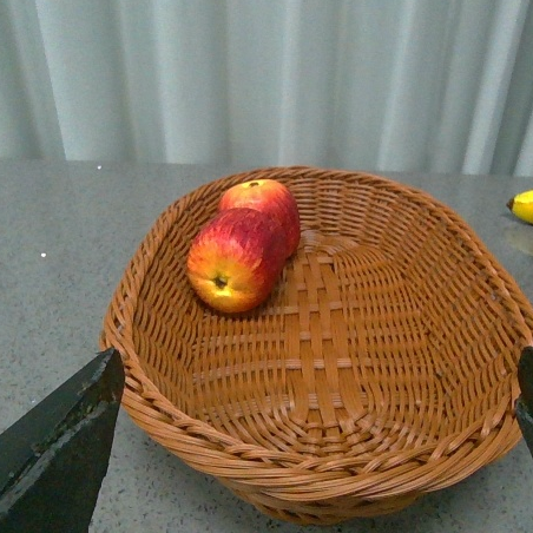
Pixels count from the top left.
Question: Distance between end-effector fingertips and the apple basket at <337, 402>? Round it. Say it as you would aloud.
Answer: Eighteen centimetres

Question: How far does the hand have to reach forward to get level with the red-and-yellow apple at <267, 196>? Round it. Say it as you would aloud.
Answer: Twenty-six centimetres

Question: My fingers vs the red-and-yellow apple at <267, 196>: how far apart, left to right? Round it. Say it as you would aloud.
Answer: Left one centimetre

